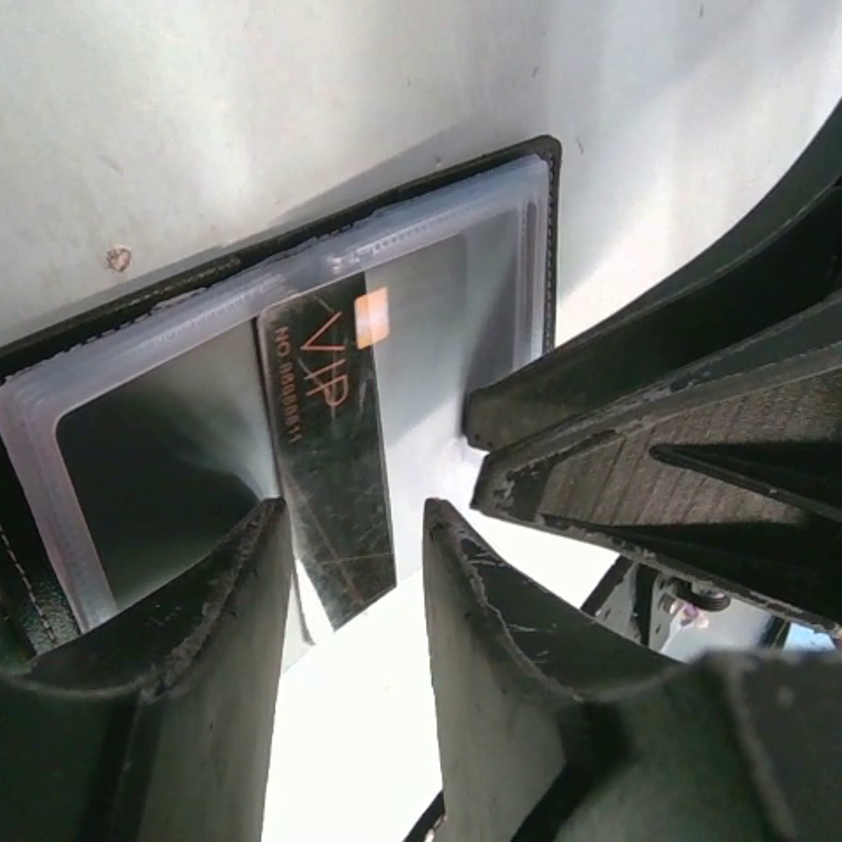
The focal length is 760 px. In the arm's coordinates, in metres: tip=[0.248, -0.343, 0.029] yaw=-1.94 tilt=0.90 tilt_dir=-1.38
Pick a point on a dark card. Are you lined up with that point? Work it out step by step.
Dark card: pixel (328, 439)
Spot straight below the gripper: (296, 485)
Offset right in the image ≈ 0.010 m
Offset up in the image ≈ 0.008 m
Image right, in the arm's axes = (cos(yaw), sin(yaw)) = (cos(-1.94), sin(-1.94)) = (-0.361, -0.933)
Image up, in the arm's axes = (-sin(yaw), cos(yaw)) = (0.933, -0.361)
Move = offset right * image right + offset up * image up = 0.010 * (-0.361, -0.933) + 0.008 * (0.933, -0.361) = (0.004, -0.012) m
Goal = tip + move = (0.248, -0.343) + (0.004, -0.012) = (0.252, -0.355) m
Length of the move = sqrt(0.004^2 + (-0.012)^2) = 0.013 m
Lined up (within 0.02 m)? 0.013 < 0.02, so yes
